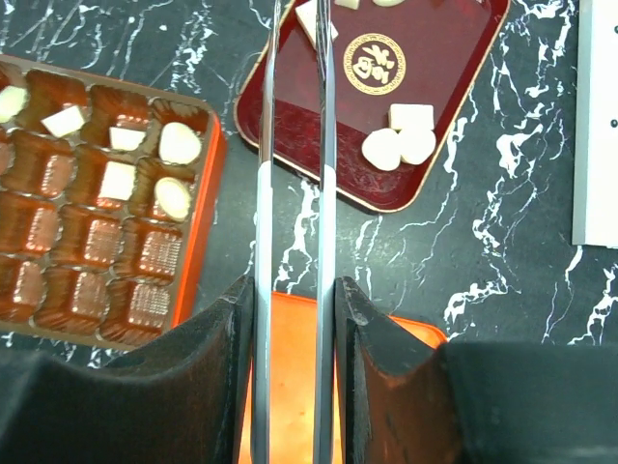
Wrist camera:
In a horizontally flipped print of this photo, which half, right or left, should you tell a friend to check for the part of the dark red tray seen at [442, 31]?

left

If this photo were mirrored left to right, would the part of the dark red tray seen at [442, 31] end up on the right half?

no

